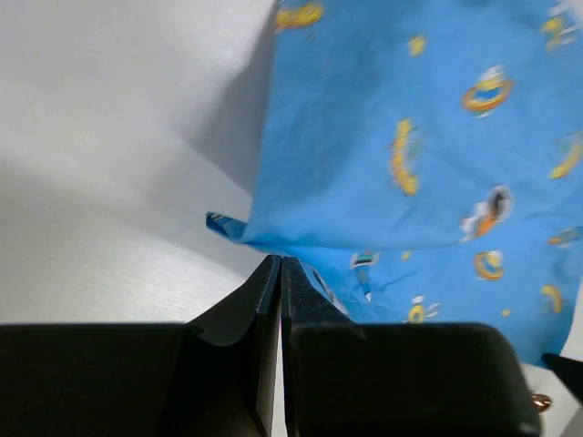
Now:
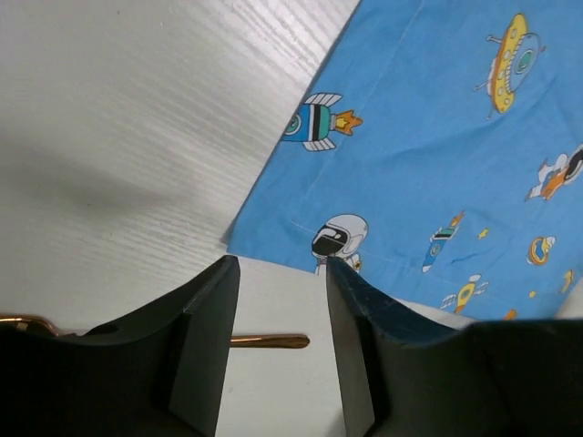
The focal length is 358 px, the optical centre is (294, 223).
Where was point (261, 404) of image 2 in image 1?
out of view
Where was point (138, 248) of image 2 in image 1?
hidden
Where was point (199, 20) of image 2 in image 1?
[145, 214]
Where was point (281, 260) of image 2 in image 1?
hidden
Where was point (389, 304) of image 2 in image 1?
on the gripper
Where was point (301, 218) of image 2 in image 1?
hidden
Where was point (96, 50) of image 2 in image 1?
[81, 240]
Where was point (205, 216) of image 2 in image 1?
hidden
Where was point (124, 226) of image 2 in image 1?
hidden
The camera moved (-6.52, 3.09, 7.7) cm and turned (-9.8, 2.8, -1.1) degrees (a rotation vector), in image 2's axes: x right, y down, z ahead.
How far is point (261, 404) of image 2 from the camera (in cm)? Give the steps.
In image 1: out of view, so can't triangulate
Estimated depth: about 26.2 cm
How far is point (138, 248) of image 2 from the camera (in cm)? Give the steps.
In image 1: hidden, so can't triangulate
Estimated depth: about 15.8 cm
